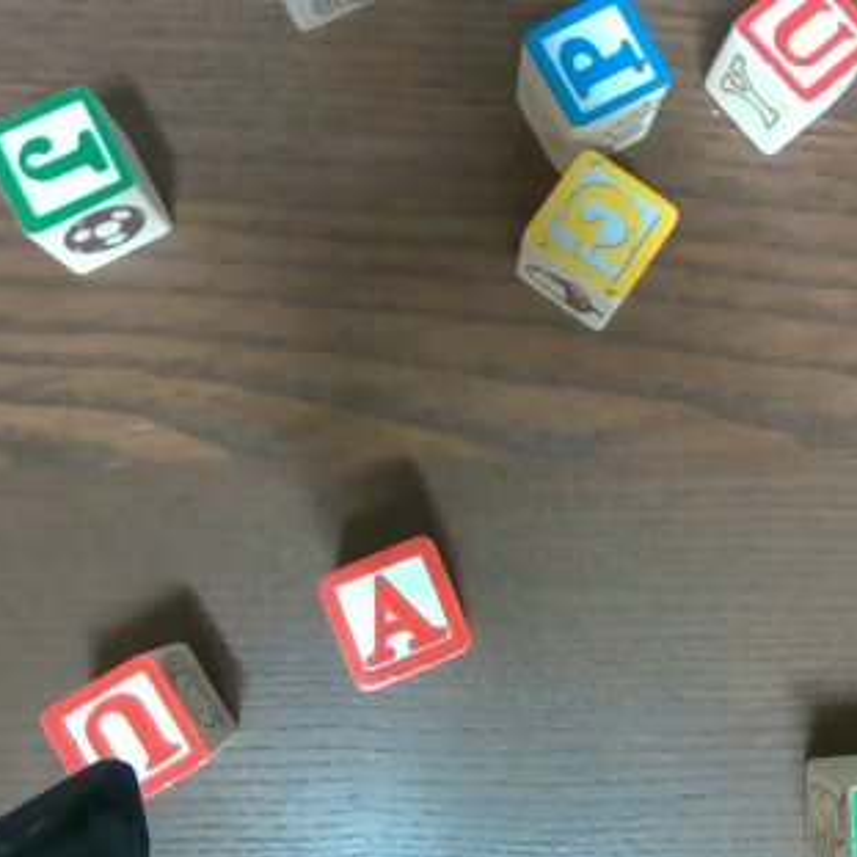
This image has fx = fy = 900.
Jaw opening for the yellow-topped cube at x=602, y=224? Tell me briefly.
The span of the yellow-topped cube at x=602, y=224 from edge to edge is 3.0 centimetres.
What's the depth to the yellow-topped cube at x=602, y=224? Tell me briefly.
The yellow-topped cube at x=602, y=224 is at a depth of 22.6 centimetres.
